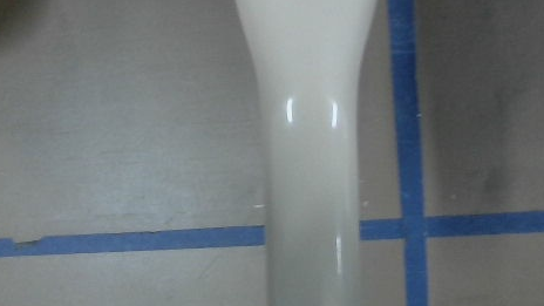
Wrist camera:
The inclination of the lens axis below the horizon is 70°.
